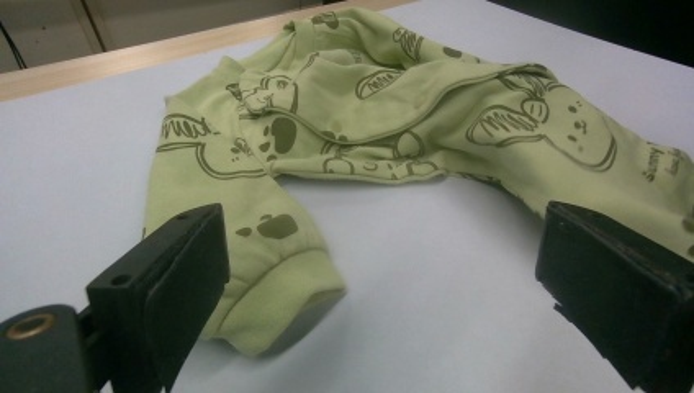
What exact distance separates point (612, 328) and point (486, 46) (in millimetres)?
377

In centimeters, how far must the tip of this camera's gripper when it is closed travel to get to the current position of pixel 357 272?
7.0

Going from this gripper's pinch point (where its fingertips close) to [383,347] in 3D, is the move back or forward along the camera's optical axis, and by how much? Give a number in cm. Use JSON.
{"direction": "forward", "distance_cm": 3.7}

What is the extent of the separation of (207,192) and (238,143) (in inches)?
2.00

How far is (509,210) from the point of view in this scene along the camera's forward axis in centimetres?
21.4

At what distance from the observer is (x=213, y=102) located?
0.266 m

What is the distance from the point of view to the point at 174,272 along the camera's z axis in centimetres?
7.0

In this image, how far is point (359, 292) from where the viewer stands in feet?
0.553

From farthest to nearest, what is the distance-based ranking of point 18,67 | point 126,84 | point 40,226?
1. point 18,67
2. point 126,84
3. point 40,226

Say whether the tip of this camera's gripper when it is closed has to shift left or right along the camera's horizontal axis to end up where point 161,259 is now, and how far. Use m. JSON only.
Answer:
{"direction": "left", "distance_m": 0.046}

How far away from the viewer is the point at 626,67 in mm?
372

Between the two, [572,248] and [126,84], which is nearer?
[572,248]

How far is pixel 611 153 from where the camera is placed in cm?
19.7

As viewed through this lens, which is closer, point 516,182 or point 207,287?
point 207,287

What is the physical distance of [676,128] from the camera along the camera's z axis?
0.294 m

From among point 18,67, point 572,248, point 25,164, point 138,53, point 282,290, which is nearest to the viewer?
point 572,248

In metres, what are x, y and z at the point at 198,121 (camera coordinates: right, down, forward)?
(-0.090, -0.045, 0.214)

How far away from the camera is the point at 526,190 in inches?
7.67

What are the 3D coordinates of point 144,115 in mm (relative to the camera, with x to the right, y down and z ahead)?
(-147, -59, 256)

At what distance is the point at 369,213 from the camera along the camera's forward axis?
0.672 feet

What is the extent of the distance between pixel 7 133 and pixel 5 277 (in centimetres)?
12.3

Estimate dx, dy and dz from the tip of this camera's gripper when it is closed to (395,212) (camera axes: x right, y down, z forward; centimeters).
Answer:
(1.8, 0.2, 9.3)

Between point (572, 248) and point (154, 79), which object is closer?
point (572, 248)

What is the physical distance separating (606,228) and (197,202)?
0.555ft

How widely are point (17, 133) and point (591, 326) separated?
1.047 ft

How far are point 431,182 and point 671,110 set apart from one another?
0.858 feet

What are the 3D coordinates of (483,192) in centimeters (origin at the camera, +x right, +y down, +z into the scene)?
(8.6, -0.2, 22.4)
